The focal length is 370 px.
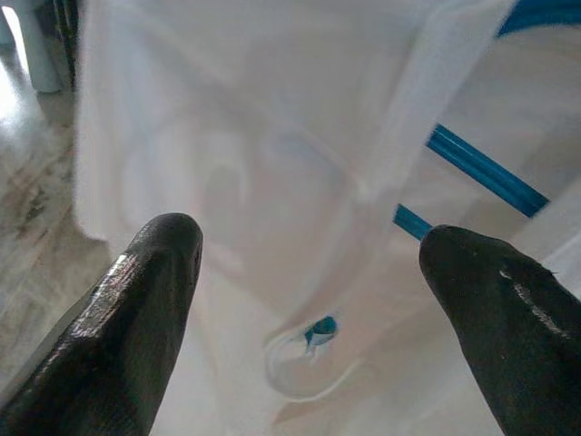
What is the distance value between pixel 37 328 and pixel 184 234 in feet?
2.722

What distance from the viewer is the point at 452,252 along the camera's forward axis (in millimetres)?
89

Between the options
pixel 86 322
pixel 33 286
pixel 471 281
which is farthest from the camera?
pixel 33 286

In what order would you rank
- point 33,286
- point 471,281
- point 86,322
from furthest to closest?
point 33,286 > point 471,281 > point 86,322

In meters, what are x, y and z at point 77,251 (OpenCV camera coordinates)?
(-0.494, 0.076, 0.847)

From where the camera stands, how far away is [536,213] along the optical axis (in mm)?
130

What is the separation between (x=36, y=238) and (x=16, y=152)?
26.4 cm

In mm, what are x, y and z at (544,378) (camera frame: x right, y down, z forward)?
(43, 27, 63)

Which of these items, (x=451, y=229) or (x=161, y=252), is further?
(x=451, y=229)

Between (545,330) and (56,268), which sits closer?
(545,330)

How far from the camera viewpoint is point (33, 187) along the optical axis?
90.5cm

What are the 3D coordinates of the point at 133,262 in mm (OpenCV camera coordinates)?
(-30, 8, 70)

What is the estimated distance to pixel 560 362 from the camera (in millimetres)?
59

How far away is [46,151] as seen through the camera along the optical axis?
960 millimetres

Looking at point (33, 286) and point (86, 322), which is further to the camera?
point (33, 286)

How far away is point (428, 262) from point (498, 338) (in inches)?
1.21

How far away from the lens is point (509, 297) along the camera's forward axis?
0.225ft

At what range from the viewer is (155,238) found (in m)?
0.077

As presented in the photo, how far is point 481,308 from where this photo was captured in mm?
77

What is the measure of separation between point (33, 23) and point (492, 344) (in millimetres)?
1260

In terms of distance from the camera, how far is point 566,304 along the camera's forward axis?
0.063m

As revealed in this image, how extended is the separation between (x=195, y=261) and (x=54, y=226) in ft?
3.090

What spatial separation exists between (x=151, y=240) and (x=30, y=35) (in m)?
1.225
